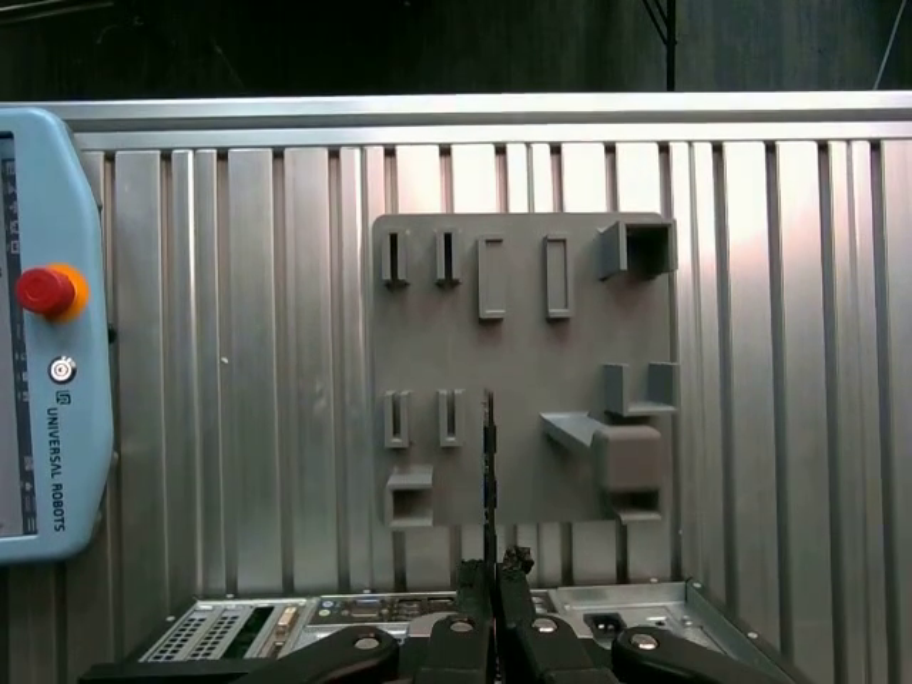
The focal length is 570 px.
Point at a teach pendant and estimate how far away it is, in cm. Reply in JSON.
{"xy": [42, 356], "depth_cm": 35.7}
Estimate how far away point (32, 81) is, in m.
1.19
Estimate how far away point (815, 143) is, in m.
0.41
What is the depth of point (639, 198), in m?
0.41
